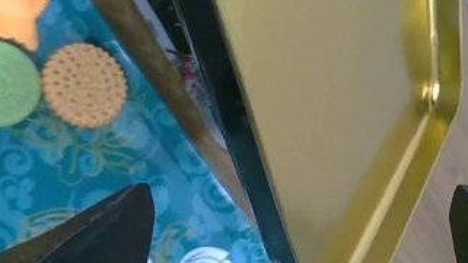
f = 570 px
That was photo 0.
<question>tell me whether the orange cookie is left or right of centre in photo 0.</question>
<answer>Left</answer>
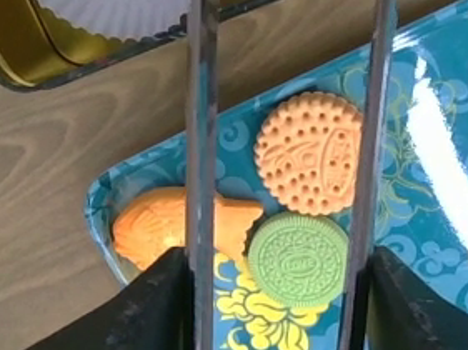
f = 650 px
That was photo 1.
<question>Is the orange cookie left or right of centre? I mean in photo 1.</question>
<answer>Right</answer>
